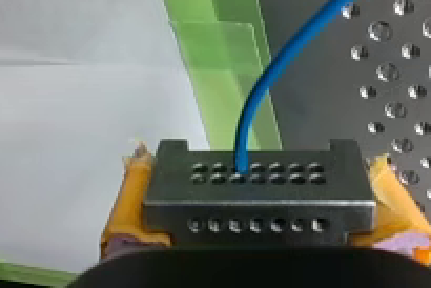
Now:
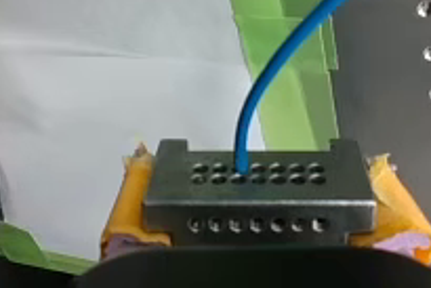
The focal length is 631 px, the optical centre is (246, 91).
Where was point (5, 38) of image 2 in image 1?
out of view
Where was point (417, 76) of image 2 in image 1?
[346, 76]
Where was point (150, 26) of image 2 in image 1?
[91, 34]
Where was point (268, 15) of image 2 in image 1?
[202, 20]
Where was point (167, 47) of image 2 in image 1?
[109, 54]
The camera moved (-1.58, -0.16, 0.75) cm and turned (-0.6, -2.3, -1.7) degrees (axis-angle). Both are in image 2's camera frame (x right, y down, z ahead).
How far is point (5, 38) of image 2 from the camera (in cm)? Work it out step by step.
Match in image 1: out of view, so can't triangulate
Estimated depth ≈ 37.6 cm
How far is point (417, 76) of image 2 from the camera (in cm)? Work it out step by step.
Match in image 1: (346, 76)
Lens distortion: small
With the camera's turn undone = (346, 76) rotated by (0.6, 2.3, 1.7) degrees = (373, 73)
Parallax in x = 373 - 417 = -44 px
Pixels from centre = 373 - 246 = 127 px
Depth = (focal length × move right - pixels from centre × move ahead) / parallax = (631 × (-1.58) - 127 × 0.75) / (-44) = (-996.98 - 95.25) / (-44) = -1092.23 / (-44) = 24.8 cm
